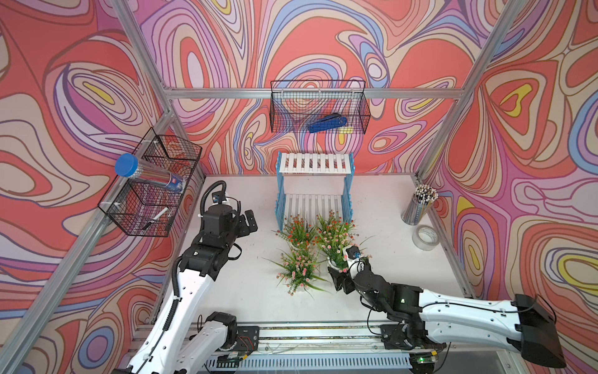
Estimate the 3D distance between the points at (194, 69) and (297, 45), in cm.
39.5
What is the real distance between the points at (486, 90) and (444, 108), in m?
0.163
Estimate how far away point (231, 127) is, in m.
1.046
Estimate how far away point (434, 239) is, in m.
0.966
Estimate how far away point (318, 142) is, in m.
1.118
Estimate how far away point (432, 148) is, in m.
1.125
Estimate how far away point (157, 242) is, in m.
0.892
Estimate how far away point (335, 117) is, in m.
0.893
